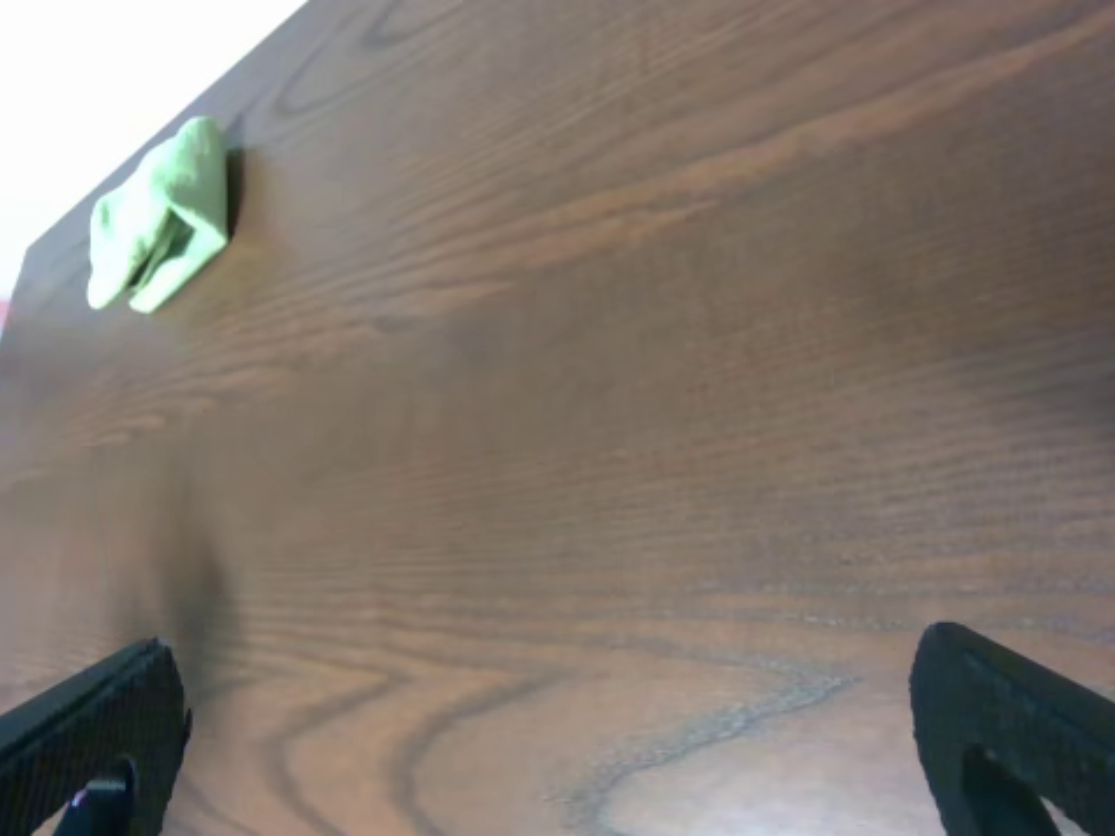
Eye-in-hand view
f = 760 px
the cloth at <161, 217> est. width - 3 in
